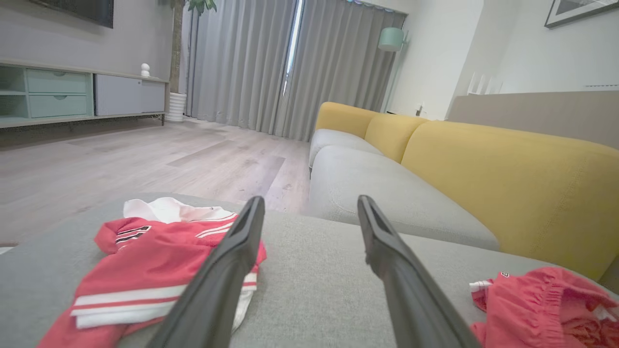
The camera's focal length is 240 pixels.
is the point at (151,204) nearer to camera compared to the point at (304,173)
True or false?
True
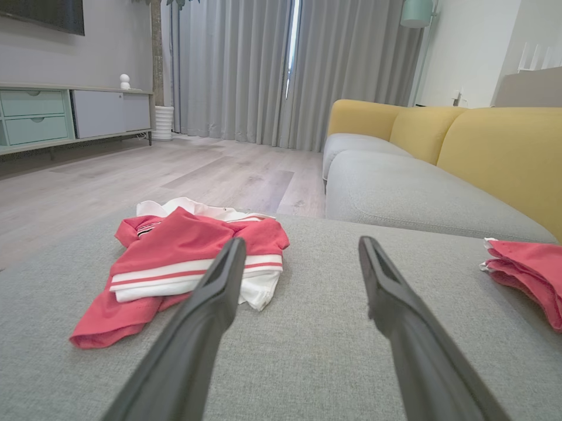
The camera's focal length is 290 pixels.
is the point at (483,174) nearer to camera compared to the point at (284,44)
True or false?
True
